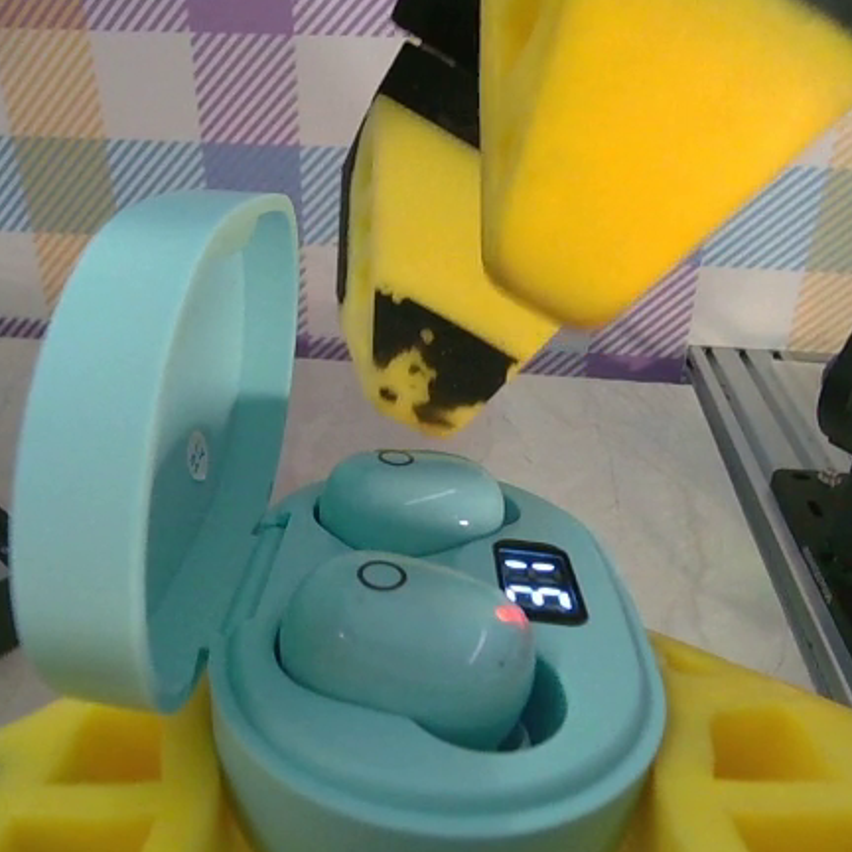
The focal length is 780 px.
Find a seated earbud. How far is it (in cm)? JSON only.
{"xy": [387, 632], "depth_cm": 5.9}
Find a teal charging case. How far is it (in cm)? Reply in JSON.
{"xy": [150, 432], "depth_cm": 4.9}
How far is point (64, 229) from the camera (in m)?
0.723
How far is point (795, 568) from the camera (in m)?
0.428
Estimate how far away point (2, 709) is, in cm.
33.3
